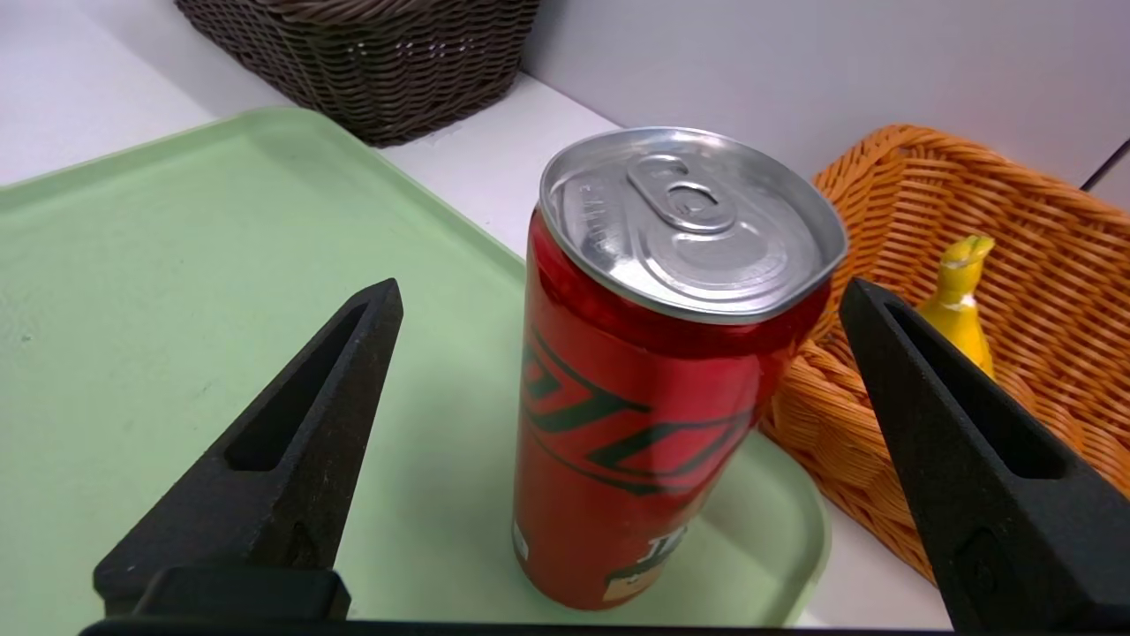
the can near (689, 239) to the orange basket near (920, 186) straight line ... 249 millimetres.
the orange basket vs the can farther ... The orange basket.
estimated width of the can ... 52 millimetres.
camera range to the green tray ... 281 millimetres.
